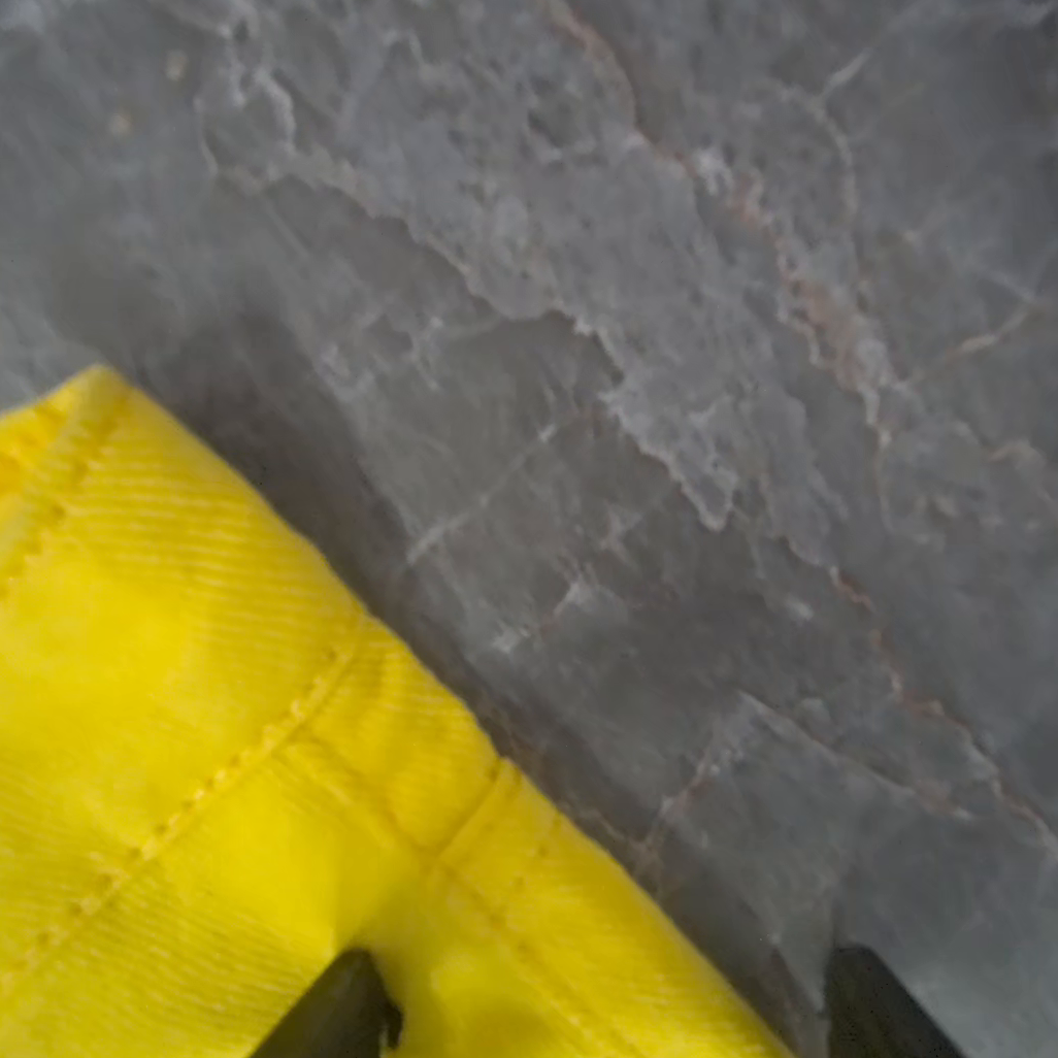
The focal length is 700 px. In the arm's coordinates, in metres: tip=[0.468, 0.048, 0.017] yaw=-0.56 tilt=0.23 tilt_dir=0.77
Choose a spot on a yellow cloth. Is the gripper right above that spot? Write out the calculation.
Yellow cloth: at (14, 796)
Going straight down, the gripper lands at: (582, 993)
Offset right in the picture ≈ -0.067 m
Offset up in the picture ≈ 0.031 m
Picture right, in the arm's axes = (cos(yaw), sin(yaw)) = (cos(-0.56), sin(-0.56)) = (0.847, -0.531)
Picture up, in the arm's axes = (-sin(yaw), cos(yaw)) = (0.531, 0.847)
Move = offset right * picture right + offset up * picture up = -0.067 * (0.847, -0.531) + 0.031 * (0.531, 0.847) = (-0.040, 0.062) m
Goal = tip + move = (0.468, 0.048) + (-0.040, 0.062) = (0.428, 0.110) m
Length of the move = sqrt((-0.040)^2 + 0.062^2) = 0.074 m
Lined up (within 0.02 m)? 0.074 >= 0.02, so no
